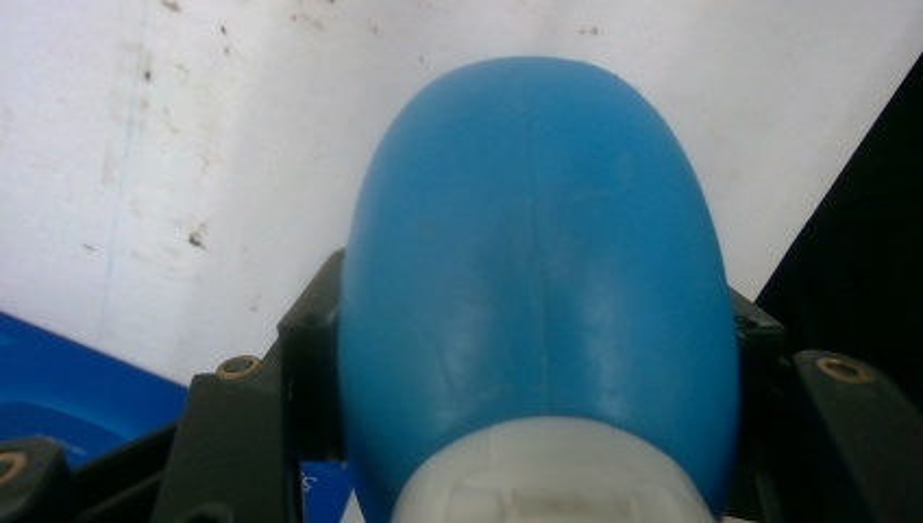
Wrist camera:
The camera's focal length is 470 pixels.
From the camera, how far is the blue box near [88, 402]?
approximately 26.2 cm
